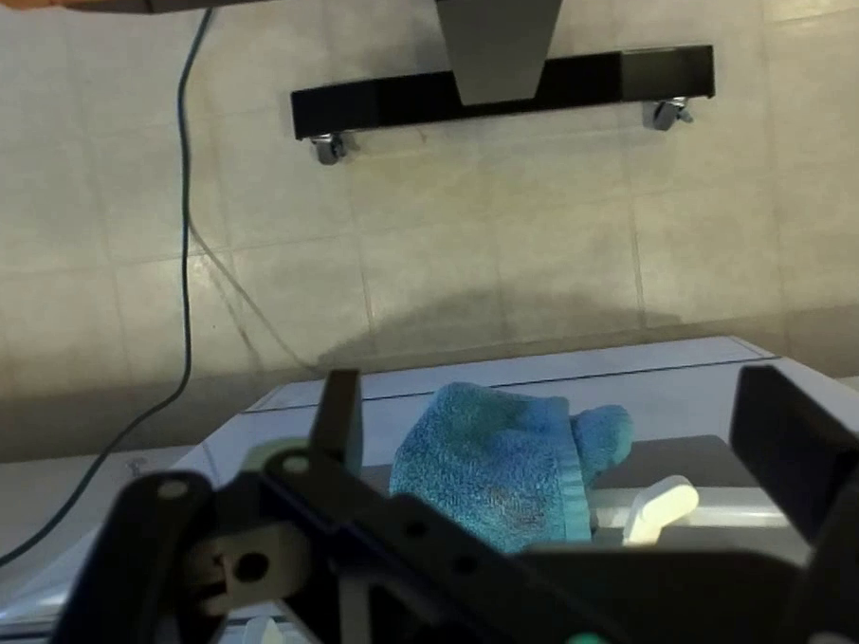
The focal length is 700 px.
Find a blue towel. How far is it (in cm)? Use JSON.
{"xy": [486, 473], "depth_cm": 41.7}
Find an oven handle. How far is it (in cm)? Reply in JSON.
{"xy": [721, 508], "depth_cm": 40.4}
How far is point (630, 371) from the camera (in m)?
0.891
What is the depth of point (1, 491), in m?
1.055
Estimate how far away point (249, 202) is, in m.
1.193
